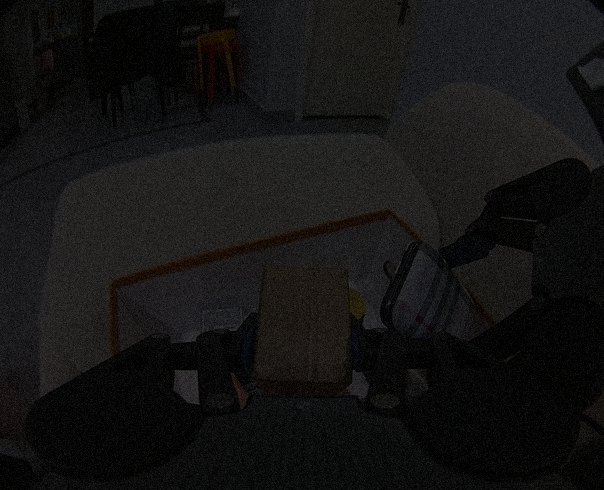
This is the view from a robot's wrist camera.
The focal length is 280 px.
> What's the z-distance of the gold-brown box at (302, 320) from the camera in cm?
approx. 11.9 cm
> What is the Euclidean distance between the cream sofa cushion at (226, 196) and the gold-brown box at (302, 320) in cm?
approx. 27.6 cm
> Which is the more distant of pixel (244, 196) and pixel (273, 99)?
pixel (273, 99)
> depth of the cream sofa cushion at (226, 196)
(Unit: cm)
approx. 35.3 cm
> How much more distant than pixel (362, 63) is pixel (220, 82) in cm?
approx. 27.1 cm
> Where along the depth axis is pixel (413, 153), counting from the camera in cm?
approx. 47.5 cm
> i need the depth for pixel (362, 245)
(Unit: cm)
approx. 31.7 cm
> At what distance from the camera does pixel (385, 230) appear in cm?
approx. 31.4 cm
